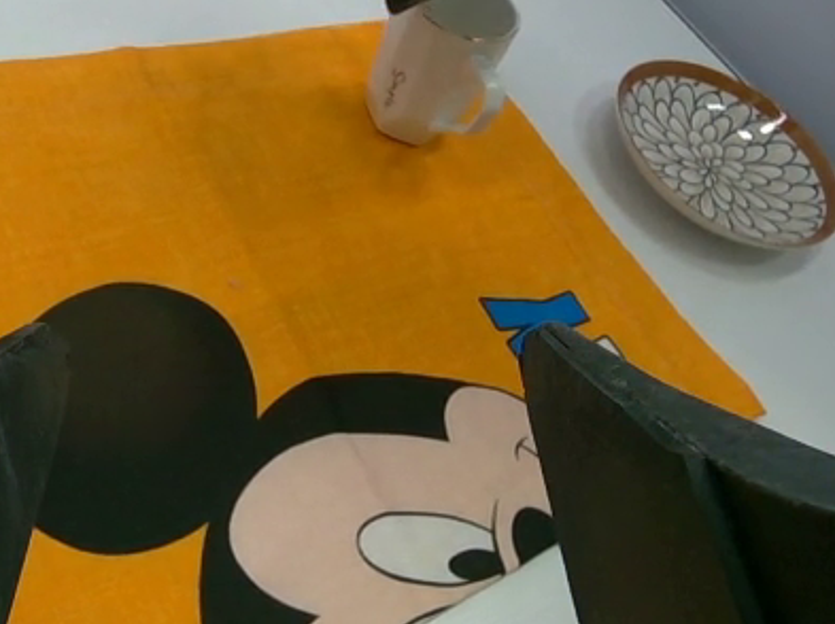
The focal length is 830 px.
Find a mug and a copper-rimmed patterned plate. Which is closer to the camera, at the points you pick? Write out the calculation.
Mug: pixel (432, 83), depth: about 55.3 cm
Copper-rimmed patterned plate: pixel (710, 139), depth: about 71.3 cm
Compare the depths: 55.3 < 71.3
Closer to the camera: mug
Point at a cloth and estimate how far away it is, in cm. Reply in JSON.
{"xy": [243, 255], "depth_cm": 50.5}
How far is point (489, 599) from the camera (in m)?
0.423
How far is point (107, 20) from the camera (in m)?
0.600
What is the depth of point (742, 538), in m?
0.073
